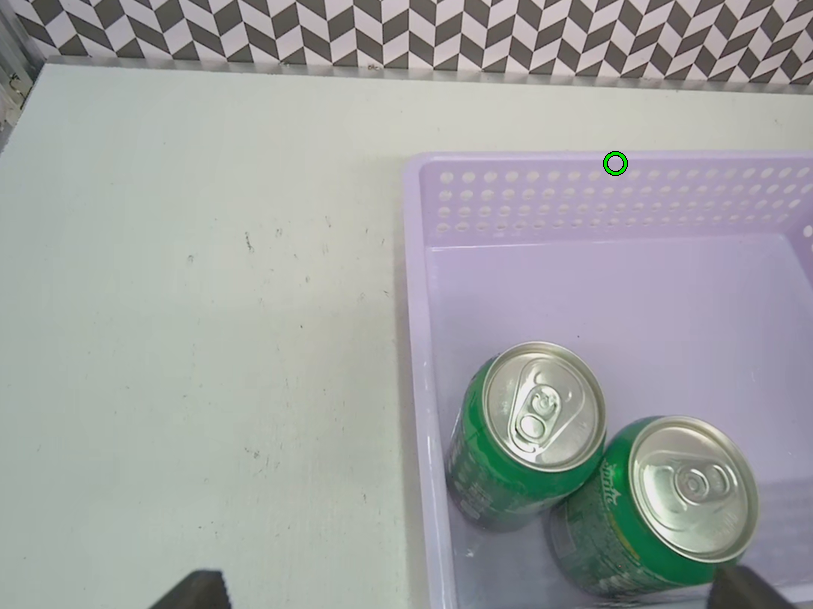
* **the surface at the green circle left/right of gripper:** right
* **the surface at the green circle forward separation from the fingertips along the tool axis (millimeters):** 281
